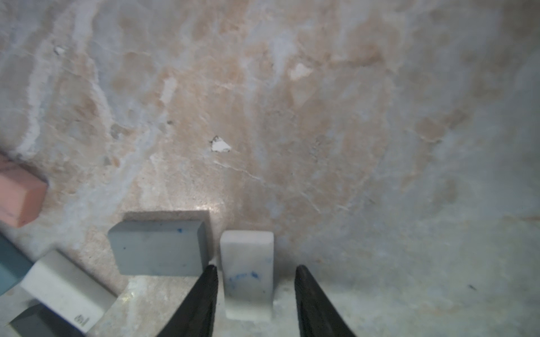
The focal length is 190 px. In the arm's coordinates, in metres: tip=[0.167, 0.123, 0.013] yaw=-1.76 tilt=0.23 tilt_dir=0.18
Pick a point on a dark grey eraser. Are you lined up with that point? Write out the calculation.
Dark grey eraser: at (158, 248)
Going straight down, the gripper lands at: (258, 276)
Gap right in the picture ≈ -0.047 m
Gap up in the picture ≈ 0.015 m
Picture right, in the arm's axes = (cos(yaw), sin(yaw)) = (cos(-1.76), sin(-1.76)) = (-0.188, -0.982)
Picture up, in the arm's axes = (-sin(yaw), cos(yaw)) = (0.982, -0.188)
Move = gap right × picture right + gap up × picture up = -0.047 × (-0.188, -0.982) + 0.015 × (0.982, -0.188) = (0.024, 0.043) m
Target = tip + move = (0.167, 0.123) + (0.024, 0.043) = (0.191, 0.166) m
Distance to move = √(0.024² + 0.043²) = 0.049 m
Lined up (within 0.02 m)? 0.049 ≥ 0.02, so no
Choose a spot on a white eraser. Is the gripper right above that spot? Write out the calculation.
White eraser: at (246, 247)
Going straight down, the gripper lands at: (258, 276)
Gap right in the picture ≈ -0.005 m
Gap up in the picture ≈ 0.017 m
Picture right, in the arm's axes = (cos(yaw), sin(yaw)) = (cos(-1.76), sin(-1.76)) = (-0.188, -0.982)
Picture up, in the arm's axes = (-sin(yaw), cos(yaw)) = (0.982, -0.188)
Move = gap right × picture right + gap up × picture up = -0.005 × (-0.188, -0.982) + 0.017 × (0.982, -0.188) = (0.018, 0.002) m
Target = tip + move = (0.167, 0.123) + (0.018, 0.002) = (0.185, 0.125) m
Distance to move = √(0.018² + 0.002²) = 0.018 m
Lined up (within 0.02 m)? 0.018 < 0.02, so yes
